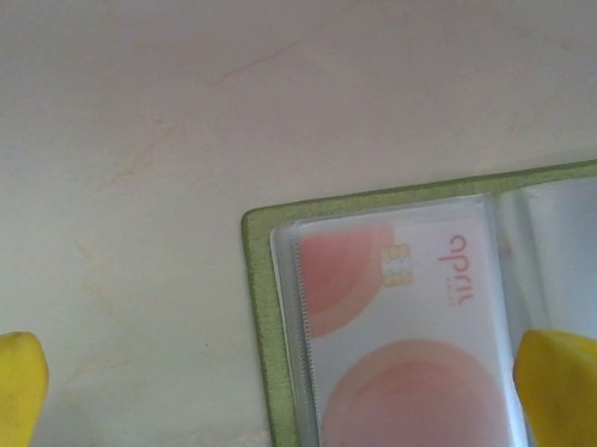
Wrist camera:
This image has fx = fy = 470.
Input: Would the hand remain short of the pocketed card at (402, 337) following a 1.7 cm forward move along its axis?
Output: yes
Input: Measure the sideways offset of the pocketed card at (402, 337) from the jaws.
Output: right: 3.5 cm
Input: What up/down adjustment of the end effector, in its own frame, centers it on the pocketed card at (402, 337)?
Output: down: 2.5 cm
